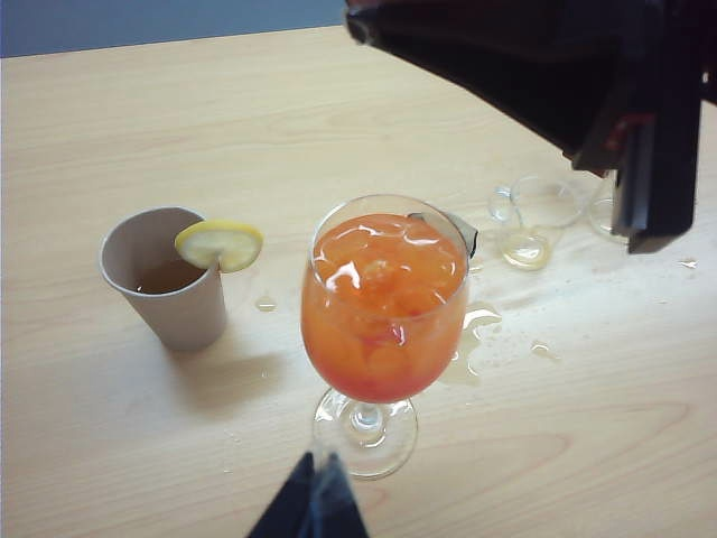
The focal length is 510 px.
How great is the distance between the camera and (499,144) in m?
0.56

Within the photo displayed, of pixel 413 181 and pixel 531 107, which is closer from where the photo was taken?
pixel 531 107

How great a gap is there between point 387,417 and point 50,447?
22.9 centimetres

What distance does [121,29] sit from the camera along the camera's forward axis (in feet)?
2.08

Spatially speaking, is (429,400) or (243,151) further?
(243,151)

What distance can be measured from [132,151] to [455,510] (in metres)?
0.45

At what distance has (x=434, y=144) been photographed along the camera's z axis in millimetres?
554

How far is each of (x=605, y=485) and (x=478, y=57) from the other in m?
0.32

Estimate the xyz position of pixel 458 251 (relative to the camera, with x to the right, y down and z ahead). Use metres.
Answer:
(0.038, -0.008, 0.215)

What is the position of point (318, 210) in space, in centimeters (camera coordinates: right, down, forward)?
(-4.7, -5.8, 48.8)

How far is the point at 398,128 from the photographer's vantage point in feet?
1.86

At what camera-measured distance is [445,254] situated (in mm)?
214

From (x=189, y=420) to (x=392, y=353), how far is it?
0.22m

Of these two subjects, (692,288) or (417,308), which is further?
(692,288)

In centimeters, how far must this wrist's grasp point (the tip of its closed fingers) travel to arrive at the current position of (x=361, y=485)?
26.7

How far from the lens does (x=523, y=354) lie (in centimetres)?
40.4

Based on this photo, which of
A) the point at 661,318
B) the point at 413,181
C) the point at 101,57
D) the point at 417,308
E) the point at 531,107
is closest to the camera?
the point at 531,107

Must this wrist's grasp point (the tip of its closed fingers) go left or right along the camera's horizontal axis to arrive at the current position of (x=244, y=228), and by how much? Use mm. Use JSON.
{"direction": "left", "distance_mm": 68}

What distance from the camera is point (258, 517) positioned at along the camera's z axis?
326 millimetres

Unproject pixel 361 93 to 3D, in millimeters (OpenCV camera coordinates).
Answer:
(-8, -209, 601)

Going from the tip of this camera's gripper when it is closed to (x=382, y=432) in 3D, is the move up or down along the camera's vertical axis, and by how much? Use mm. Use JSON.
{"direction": "down", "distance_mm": 77}

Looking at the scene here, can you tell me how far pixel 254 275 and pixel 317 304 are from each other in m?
0.24

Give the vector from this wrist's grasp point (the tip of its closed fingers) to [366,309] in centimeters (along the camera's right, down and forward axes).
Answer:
(0.9, -2.2, 10.6)

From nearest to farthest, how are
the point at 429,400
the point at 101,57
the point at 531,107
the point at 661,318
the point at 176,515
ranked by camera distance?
1. the point at 531,107
2. the point at 176,515
3. the point at 429,400
4. the point at 661,318
5. the point at 101,57

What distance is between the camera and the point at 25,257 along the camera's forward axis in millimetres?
438

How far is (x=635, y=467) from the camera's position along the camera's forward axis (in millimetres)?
356
